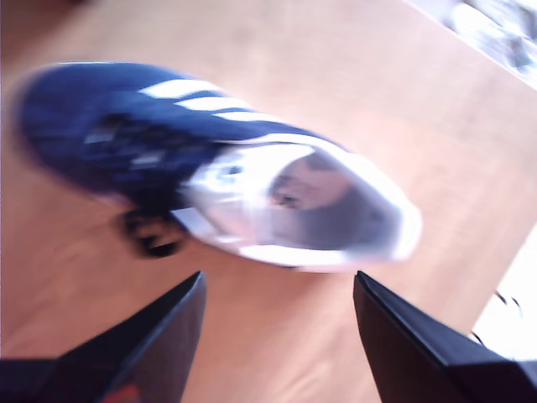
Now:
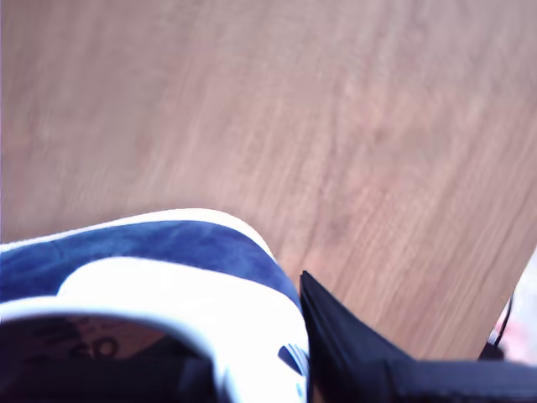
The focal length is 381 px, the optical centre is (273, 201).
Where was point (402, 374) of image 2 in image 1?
on the gripper
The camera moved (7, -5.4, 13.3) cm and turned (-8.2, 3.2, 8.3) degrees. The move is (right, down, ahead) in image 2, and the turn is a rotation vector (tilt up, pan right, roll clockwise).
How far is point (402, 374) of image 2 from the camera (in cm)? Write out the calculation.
In image 1: it moves with the camera, so can't triangulate
Estimated depth ≈ 5.5 cm
